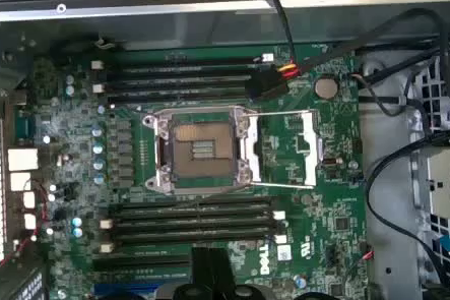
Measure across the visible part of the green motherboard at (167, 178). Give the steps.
Real size ≈ 28.5 cm
Endpoints: (43, 184), (361, 171)
Size in pixels = √((361 − 43)² + (184 − 171)²) = 318 px
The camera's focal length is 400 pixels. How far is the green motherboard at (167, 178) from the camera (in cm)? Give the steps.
Depth = focal length × real size ÷ size in pixels = 400 × 28.5 ÷ 318 = 35.8 cm
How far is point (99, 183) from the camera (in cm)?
35.1
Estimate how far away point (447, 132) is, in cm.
31.9
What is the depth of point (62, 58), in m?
0.36
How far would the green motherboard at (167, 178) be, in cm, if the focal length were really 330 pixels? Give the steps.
Depth = focal length × real size ÷ size in pixels = 330 × 28.5 ÷ 318 = 29.6 cm
